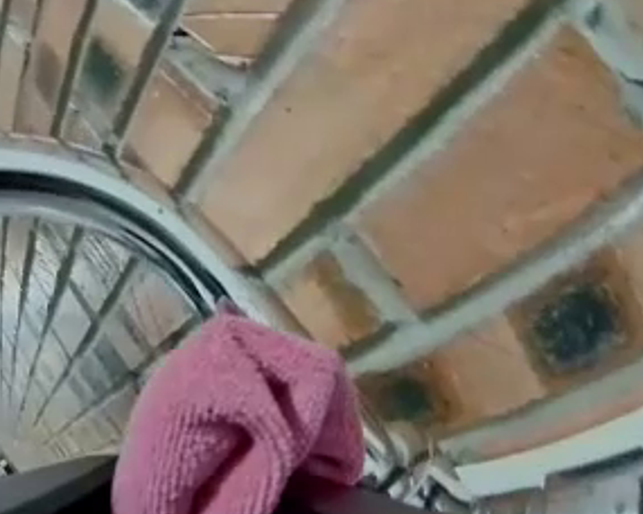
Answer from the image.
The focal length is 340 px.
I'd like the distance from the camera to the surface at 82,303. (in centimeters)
26.4 centimeters

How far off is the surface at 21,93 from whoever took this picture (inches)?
7.7 inches

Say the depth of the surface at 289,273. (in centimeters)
16.8 centimeters

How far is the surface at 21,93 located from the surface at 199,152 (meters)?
0.201 meters

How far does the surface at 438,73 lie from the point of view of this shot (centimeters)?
12.2 centimeters

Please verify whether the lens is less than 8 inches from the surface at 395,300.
yes

